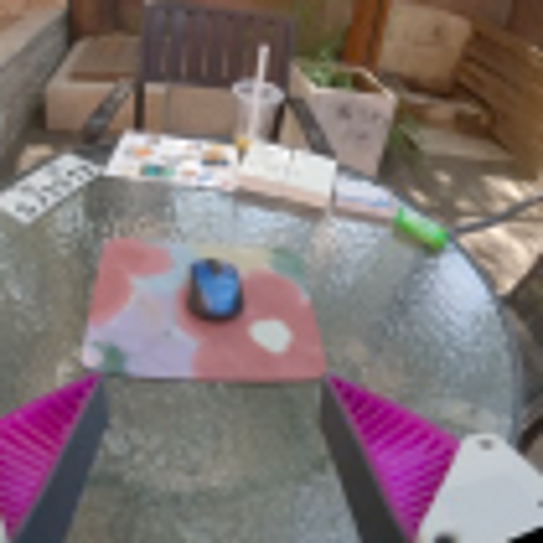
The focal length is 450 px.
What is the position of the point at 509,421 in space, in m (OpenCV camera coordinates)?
(0.290, 0.187, 0.467)

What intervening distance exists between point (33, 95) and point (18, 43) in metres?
0.381

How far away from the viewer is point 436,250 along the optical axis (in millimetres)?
686

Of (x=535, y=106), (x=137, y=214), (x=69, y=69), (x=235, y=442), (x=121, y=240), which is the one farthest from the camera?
(x=535, y=106)

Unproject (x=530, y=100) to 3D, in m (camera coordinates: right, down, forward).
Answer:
(1.924, -1.143, 2.710)

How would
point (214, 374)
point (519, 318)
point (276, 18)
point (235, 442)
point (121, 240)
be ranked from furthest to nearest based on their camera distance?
point (276, 18) > point (519, 318) > point (121, 240) > point (214, 374) > point (235, 442)

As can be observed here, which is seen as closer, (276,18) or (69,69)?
(276,18)

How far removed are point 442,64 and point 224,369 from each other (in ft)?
12.480

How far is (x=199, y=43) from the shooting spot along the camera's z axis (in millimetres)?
1253

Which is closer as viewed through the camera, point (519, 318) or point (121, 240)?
point (121, 240)

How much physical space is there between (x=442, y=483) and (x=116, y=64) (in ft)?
8.896

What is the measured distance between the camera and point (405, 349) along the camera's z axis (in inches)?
20.68

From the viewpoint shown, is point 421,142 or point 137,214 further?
point 421,142

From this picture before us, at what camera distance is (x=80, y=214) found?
588mm

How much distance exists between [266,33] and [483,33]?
2.808m

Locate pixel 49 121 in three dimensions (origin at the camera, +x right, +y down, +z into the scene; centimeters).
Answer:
(-120.2, -80.2, 215.5)

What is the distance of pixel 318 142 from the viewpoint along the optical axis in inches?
42.24

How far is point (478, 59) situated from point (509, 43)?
0.436m

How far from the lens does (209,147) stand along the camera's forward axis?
0.783m

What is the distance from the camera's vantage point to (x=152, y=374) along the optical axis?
1.427ft

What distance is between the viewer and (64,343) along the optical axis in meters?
0.438

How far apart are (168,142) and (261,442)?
1.849 ft

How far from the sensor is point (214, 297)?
487 millimetres
